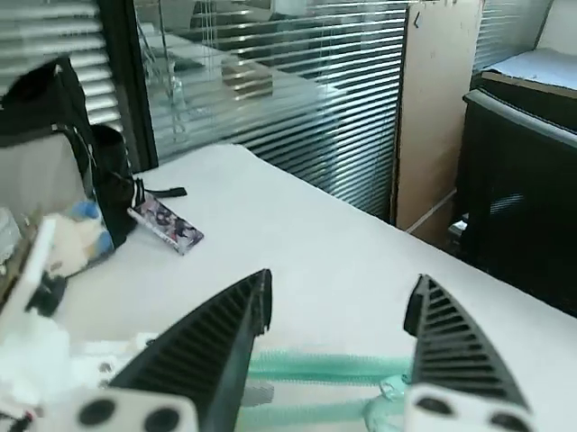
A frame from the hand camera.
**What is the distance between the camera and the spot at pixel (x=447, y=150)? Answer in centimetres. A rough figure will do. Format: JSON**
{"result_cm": 128}

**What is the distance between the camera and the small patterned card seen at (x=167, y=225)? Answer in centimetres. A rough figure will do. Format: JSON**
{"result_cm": 57}

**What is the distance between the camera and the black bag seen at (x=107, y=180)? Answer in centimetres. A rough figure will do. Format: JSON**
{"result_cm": 51}

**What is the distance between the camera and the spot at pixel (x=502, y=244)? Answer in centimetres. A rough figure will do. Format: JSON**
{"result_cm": 66}

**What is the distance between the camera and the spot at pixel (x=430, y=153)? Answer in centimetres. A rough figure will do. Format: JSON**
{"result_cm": 121}

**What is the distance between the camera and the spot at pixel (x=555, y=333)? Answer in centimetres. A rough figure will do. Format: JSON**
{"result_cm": 45}

